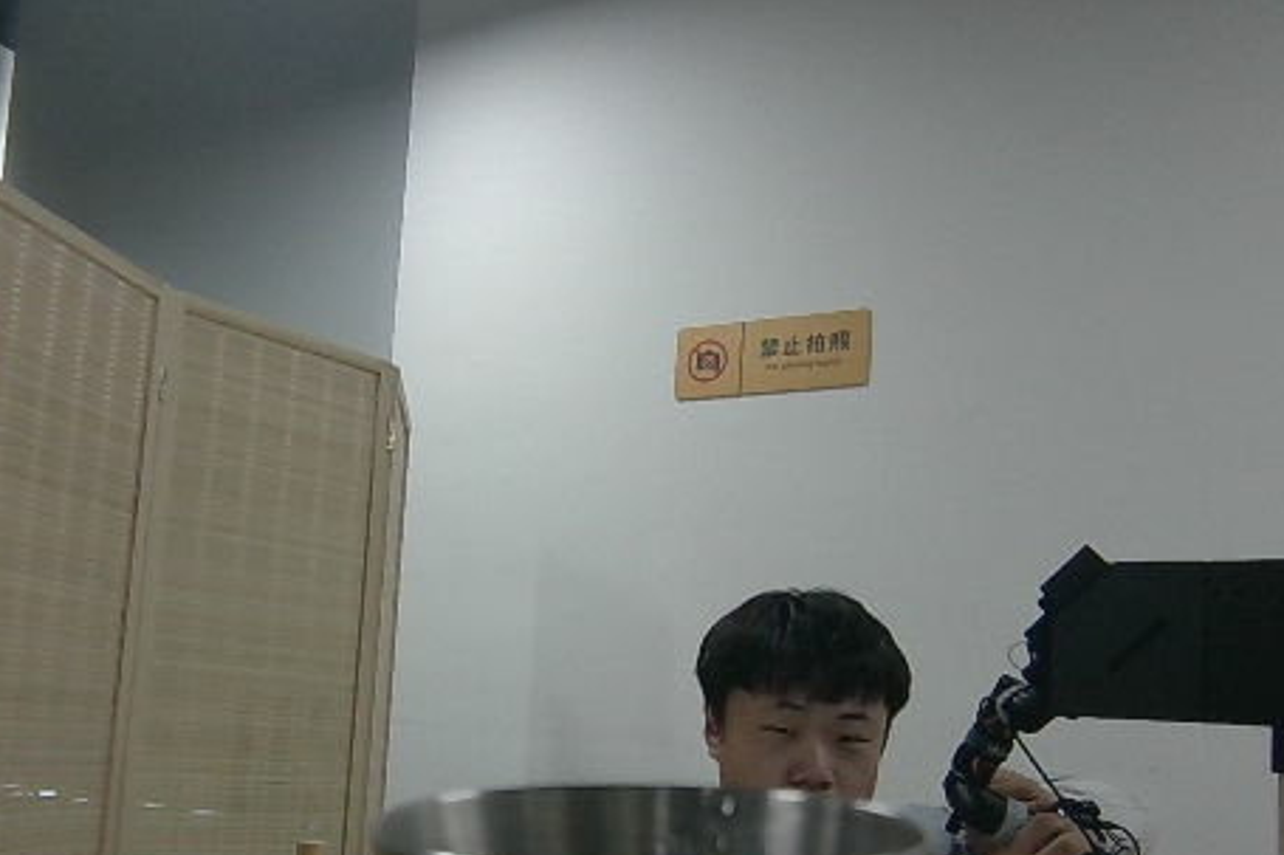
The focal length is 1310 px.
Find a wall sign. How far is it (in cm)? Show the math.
Pixel: (808, 354)
Opposite edges: (678, 365), (869, 346)
Apparent size = √((869 − 678)² + (365 − 346)²) = 192 px
Real size ≈ 38.1 cm
Distance from the camera = focal length × real size ÷ apparent size = 1310 × 38.1 ÷ 192 = 260.0 cm
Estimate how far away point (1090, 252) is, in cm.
228.3
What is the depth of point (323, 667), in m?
1.915
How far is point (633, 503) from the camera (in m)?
2.667
